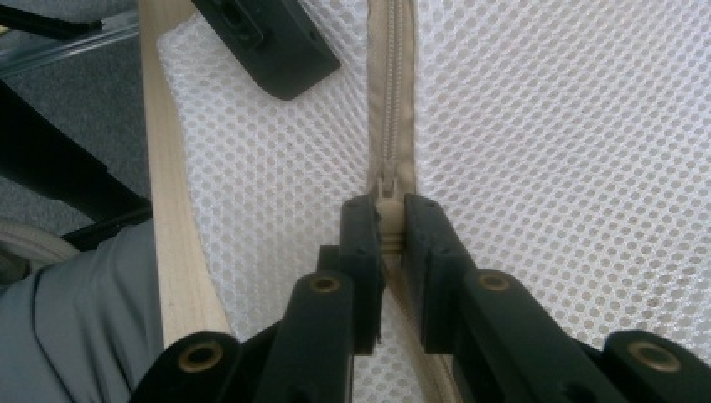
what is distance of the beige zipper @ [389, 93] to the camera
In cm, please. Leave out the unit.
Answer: 11.6
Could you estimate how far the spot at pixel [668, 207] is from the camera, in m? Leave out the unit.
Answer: 0.125
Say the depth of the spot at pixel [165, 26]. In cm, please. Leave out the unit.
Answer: 18.7
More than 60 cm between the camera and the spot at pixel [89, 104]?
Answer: yes
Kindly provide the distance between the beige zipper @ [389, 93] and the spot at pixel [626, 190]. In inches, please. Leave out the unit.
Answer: 3.6
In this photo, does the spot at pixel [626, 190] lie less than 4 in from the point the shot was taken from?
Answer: no
